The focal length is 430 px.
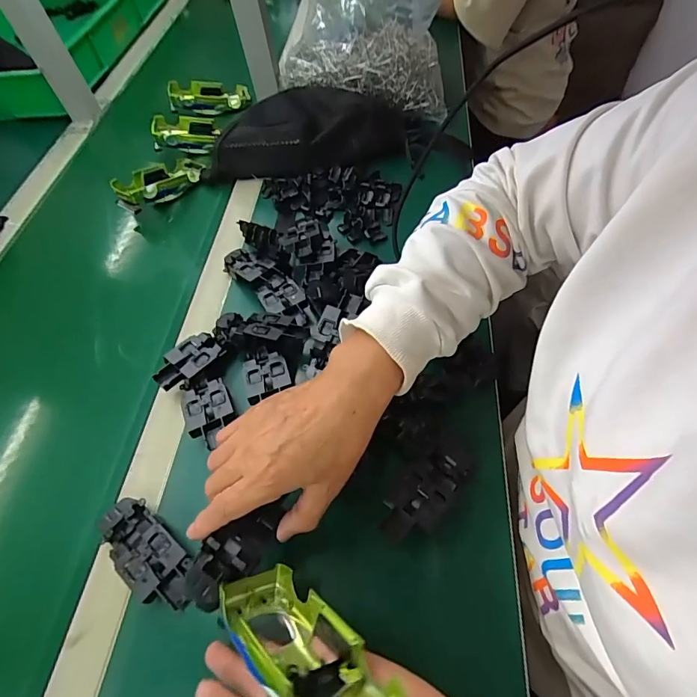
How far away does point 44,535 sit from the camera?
39.3 centimetres

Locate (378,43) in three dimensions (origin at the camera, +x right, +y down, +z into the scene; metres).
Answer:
(0.043, -0.442, 0.617)

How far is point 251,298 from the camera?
1.682ft

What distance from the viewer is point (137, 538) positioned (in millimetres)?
347

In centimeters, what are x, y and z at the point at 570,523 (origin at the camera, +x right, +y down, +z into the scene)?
(13.5, 10.6, 25.9)

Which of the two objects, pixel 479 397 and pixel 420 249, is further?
pixel 479 397

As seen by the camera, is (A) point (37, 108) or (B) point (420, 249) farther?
(A) point (37, 108)

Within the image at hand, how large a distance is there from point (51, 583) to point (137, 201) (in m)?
0.456

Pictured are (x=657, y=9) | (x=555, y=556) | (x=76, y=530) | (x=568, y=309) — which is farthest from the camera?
(x=657, y=9)

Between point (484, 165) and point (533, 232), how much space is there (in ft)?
0.220

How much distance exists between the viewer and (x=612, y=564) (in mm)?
218

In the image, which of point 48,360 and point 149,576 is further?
point 48,360

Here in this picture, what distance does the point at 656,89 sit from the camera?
24.4 cm

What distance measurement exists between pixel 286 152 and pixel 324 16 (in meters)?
0.250

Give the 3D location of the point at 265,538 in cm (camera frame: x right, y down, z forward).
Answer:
(-6.1, 14.0, 31.3)

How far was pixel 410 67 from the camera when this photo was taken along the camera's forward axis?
24.40 inches

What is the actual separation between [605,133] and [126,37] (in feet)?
3.772

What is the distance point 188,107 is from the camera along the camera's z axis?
28.46 inches

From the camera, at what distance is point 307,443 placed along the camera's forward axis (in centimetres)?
27.8

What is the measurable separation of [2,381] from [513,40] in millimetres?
1100

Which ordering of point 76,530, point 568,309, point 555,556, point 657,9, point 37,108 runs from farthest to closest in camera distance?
point 657,9, point 37,108, point 76,530, point 555,556, point 568,309

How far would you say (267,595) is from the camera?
306mm

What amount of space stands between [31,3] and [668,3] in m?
2.007
